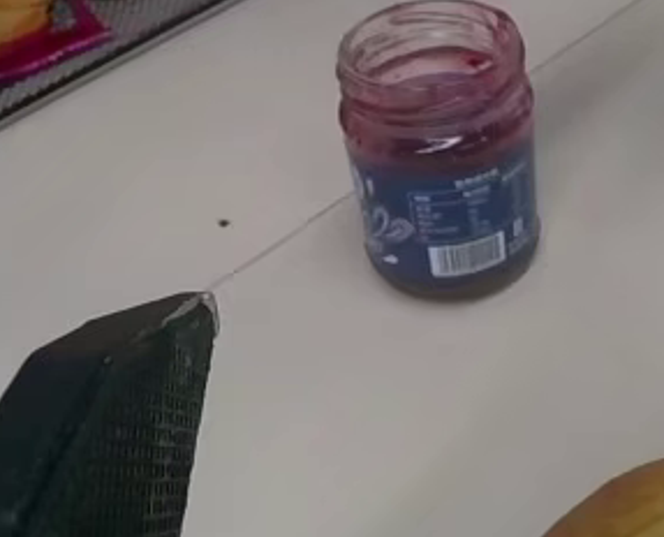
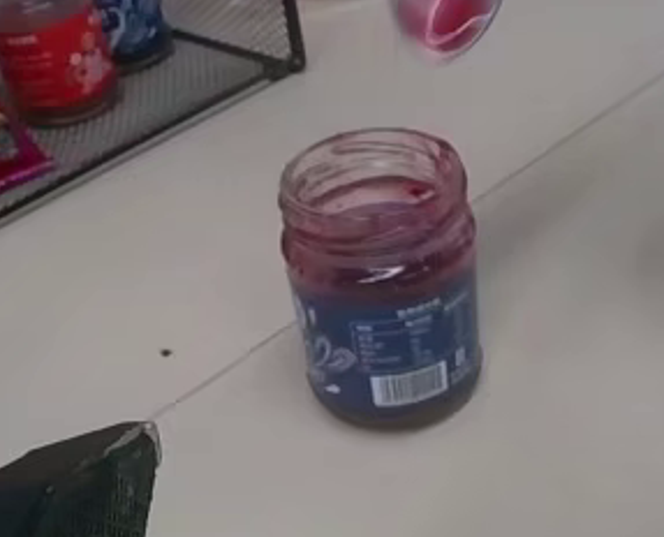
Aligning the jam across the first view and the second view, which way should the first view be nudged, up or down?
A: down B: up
A
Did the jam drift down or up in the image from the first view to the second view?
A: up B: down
B
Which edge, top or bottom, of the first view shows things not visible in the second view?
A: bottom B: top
A
